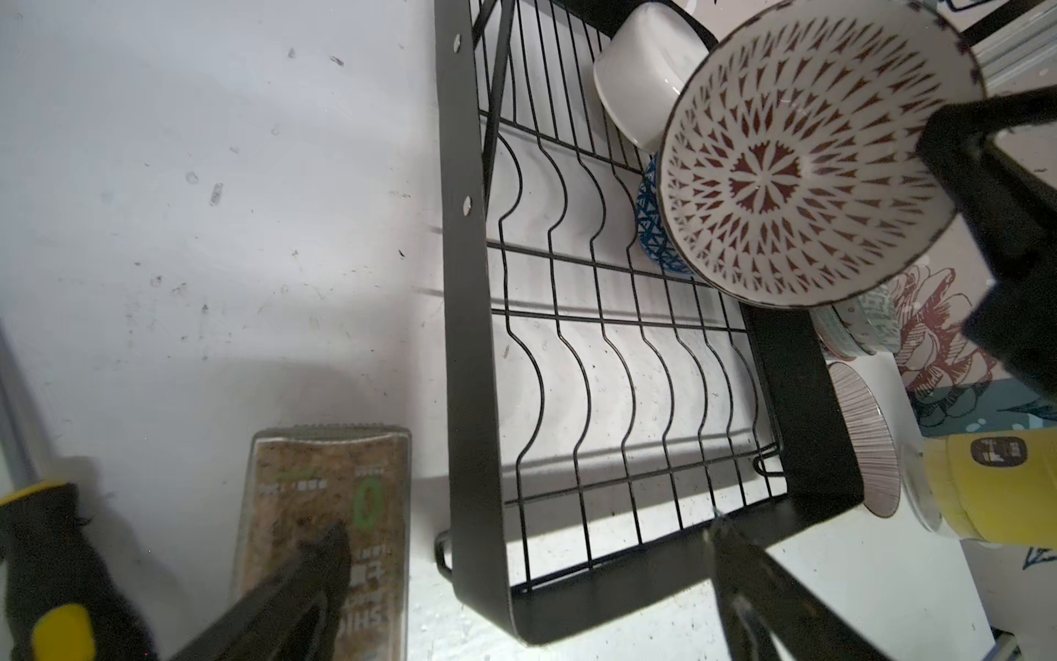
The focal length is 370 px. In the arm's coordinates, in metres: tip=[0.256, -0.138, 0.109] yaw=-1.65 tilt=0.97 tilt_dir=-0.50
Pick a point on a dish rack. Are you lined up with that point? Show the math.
Dish rack: at (475, 343)
Going straight down, the gripper lands at: (414, 514)
Error right in the image ≈ 0.000 m
Error up in the image ≈ 0.060 m
Image right, in the arm's axes = (cos(yaw), sin(yaw)) = (cos(-1.65), sin(-1.65)) = (-0.079, -0.997)
Image up, in the arm's axes = (-sin(yaw), cos(yaw)) = (0.997, -0.079)
Move = error right × image right + error up × image up = 0.000 × (-0.079, -0.997) + 0.060 × (0.997, -0.079) = (0.060, -0.005) m
New position = tip + move = (0.256, -0.138) + (0.060, -0.005) = (0.316, -0.143) m
Length of the move = √(0.060² + (-0.005)²) = 0.060 m
Lined up (within 0.02 m)? 0.060 ≥ 0.02, so no
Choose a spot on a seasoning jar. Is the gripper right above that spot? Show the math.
Seasoning jar: at (326, 492)
Going straight down, the gripper lands at: (414, 514)
Error right in the image ≈ -0.043 m
Error up in the image ≈ 0.010 m
Image right, in the arm's axes = (cos(yaw), sin(yaw)) = (cos(-1.65), sin(-1.65)) = (-0.079, -0.997)
Image up, in the arm's axes = (-sin(yaw), cos(yaw)) = (0.997, -0.079)
Move = error right × image right + error up × image up = -0.043 × (-0.079, -0.997) + 0.010 × (0.997, -0.079) = (0.013, 0.042) m
New position = tip + move = (0.256, -0.138) + (0.013, 0.042) = (0.269, -0.096) m
Length of the move = √(0.013² + 0.042²) = 0.044 m
Lined up (within 0.02 m)? 0.044 ≥ 0.02, so no
